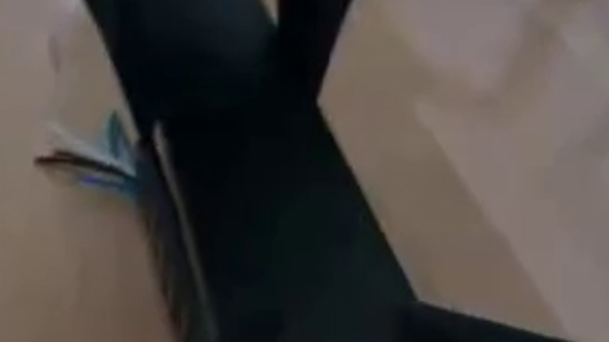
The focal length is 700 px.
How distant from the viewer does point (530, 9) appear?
466mm

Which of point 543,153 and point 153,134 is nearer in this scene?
point 153,134

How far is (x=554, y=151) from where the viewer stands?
1.174 ft

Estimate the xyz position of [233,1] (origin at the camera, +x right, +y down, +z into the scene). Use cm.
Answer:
(-2.6, -6.2, 25.9)

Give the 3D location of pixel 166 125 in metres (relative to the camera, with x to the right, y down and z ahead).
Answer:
(-0.042, -0.013, 0.211)

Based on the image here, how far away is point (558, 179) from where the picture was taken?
34.2cm

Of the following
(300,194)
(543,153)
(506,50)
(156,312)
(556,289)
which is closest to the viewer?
(300,194)

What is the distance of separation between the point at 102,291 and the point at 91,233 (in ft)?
0.094

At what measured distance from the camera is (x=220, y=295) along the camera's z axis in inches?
6.66

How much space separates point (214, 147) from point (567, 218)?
0.618 feet

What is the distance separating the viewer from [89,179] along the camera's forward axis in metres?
0.291

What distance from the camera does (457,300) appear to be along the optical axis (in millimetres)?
275

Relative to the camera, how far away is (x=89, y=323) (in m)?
0.240

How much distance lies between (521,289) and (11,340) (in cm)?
19.6

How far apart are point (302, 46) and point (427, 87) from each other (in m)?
0.156

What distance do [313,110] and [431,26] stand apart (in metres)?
0.225

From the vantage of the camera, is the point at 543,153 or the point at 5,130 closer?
the point at 5,130

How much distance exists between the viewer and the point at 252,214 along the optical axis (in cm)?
19.2

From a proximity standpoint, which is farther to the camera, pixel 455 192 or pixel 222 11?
pixel 455 192

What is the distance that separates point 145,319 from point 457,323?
172 mm

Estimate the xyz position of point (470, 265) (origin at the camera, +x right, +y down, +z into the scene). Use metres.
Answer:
(0.069, 0.040, 0.290)

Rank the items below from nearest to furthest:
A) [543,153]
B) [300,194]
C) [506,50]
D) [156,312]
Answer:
[300,194] < [156,312] < [543,153] < [506,50]

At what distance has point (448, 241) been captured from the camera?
0.979 feet
